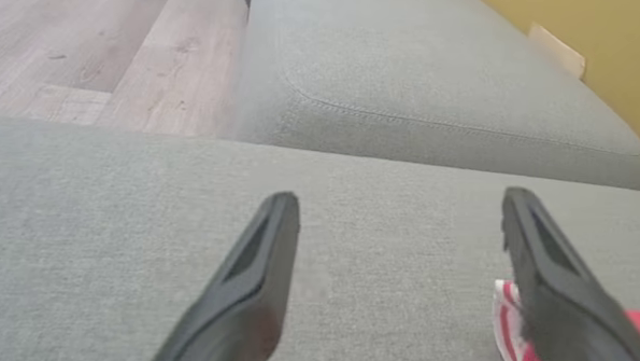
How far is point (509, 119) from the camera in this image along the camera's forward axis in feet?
2.088

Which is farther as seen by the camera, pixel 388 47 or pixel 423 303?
pixel 388 47

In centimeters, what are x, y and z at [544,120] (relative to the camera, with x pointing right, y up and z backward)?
(29.3, 7.9, -65.3)

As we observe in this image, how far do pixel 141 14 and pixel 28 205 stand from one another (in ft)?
4.883

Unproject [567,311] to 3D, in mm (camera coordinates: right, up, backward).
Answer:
(36, -19, -73)

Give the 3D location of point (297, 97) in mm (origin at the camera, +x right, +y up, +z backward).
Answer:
(-24, 95, -606)

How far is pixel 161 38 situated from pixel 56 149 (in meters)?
1.261

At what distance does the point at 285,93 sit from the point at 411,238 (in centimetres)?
33.8

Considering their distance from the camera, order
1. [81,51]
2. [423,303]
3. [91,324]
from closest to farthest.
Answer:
1. [91,324]
2. [423,303]
3. [81,51]

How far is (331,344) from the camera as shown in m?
0.242

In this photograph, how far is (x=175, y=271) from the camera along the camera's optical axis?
0.877 feet

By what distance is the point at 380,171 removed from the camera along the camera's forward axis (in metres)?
0.409

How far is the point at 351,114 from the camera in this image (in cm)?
59.3

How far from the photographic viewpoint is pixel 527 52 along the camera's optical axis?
2.860 ft

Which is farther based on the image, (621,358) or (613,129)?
(613,129)

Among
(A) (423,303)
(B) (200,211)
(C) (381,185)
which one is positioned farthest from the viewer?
(C) (381,185)

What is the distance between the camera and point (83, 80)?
4.012ft

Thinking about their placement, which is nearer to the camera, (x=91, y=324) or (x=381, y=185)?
(x=91, y=324)

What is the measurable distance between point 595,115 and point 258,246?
747mm

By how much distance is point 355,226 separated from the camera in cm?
32.3

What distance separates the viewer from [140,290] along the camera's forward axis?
0.254 m

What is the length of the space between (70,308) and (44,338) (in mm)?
17
